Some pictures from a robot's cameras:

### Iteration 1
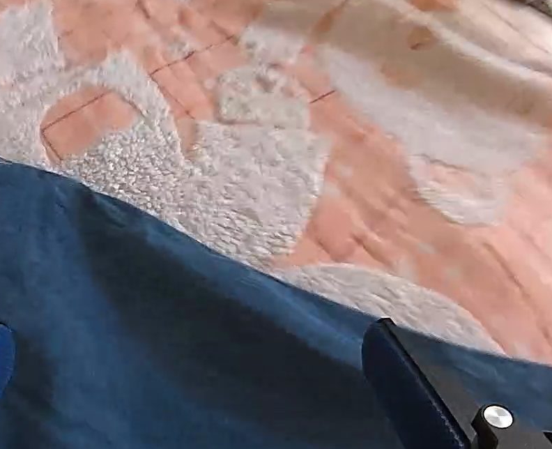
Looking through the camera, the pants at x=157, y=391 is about 15 centimetres away.

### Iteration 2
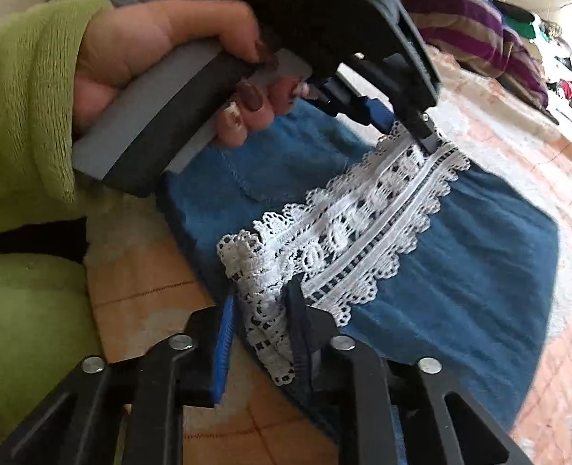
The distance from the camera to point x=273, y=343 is 12 centimetres.

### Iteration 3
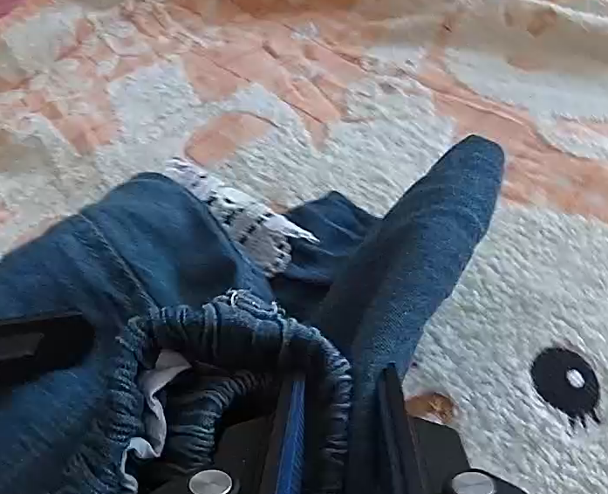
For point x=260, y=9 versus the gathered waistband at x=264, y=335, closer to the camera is the gathered waistband at x=264, y=335.

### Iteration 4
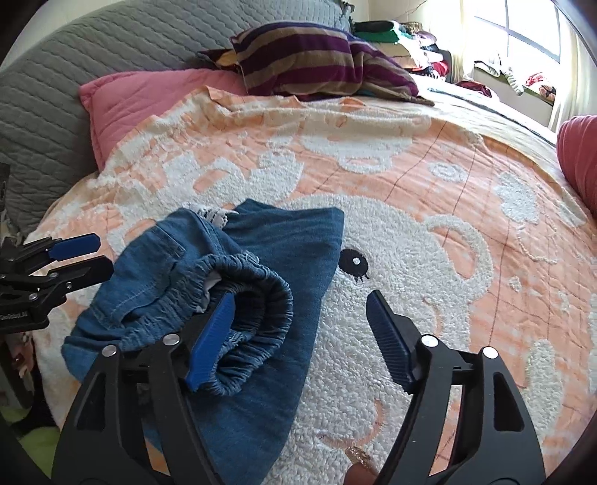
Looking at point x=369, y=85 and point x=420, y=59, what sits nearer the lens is point x=369, y=85.
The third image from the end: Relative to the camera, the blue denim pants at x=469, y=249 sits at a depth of 16 centimetres.
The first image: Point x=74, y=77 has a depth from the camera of 24 centimetres.
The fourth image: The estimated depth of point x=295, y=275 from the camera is 16 centimetres.
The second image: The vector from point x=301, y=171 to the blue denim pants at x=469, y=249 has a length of 13 centimetres.
